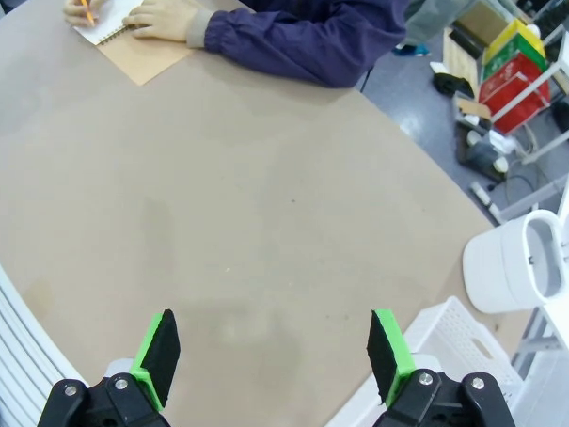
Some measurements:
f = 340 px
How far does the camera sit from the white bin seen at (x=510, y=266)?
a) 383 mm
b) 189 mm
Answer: a) 383 mm
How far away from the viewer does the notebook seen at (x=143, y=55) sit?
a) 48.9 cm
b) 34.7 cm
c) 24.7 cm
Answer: a) 48.9 cm
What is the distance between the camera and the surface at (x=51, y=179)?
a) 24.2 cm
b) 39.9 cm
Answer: b) 39.9 cm
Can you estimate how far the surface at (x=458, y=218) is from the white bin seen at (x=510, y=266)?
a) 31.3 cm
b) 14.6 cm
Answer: b) 14.6 cm
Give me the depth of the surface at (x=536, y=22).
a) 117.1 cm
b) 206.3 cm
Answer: b) 206.3 cm
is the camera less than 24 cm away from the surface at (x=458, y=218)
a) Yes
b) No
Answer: b) No
